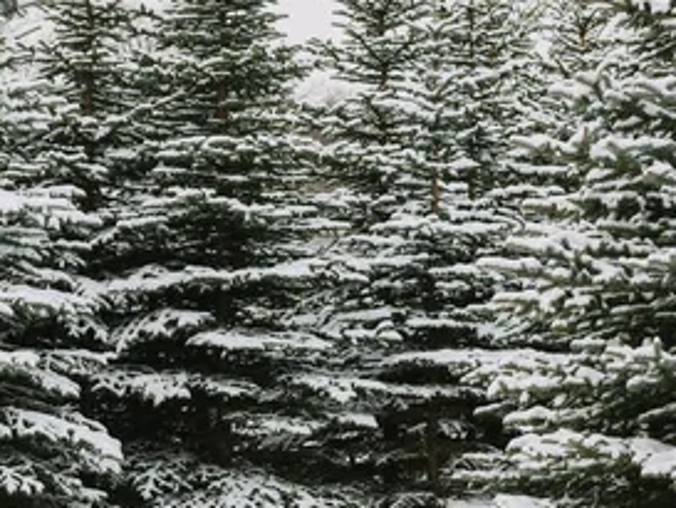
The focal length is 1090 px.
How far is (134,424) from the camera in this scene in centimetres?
1465

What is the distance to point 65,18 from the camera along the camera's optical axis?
14934mm

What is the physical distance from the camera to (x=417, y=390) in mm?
14459

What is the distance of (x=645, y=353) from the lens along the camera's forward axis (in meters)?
6.64

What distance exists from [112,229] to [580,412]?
25.1 feet

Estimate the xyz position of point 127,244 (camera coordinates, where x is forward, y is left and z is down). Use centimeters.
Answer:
(1432, 279, -13)

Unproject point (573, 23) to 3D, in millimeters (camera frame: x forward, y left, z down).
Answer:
(18127, -3721, -3700)

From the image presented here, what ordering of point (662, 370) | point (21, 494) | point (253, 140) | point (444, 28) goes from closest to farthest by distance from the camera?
point (662, 370) → point (21, 494) → point (253, 140) → point (444, 28)

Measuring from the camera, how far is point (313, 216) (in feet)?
49.1

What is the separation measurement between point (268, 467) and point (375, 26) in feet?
26.1

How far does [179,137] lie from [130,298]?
223cm

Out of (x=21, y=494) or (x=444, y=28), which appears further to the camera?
(x=444, y=28)

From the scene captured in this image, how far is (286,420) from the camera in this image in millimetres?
13667

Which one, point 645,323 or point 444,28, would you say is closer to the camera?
point 645,323

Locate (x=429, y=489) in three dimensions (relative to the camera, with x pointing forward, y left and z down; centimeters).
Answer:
(1520, -120, 317)

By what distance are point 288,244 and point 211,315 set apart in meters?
1.55

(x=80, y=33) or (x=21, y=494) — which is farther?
(x=80, y=33)

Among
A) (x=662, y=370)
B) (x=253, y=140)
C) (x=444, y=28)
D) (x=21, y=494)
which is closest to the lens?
(x=662, y=370)

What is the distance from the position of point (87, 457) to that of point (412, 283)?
5515 millimetres

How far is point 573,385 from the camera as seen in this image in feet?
24.0

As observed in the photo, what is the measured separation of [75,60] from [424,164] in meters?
5.00

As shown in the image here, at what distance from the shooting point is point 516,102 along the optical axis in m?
16.8

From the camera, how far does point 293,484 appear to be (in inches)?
548
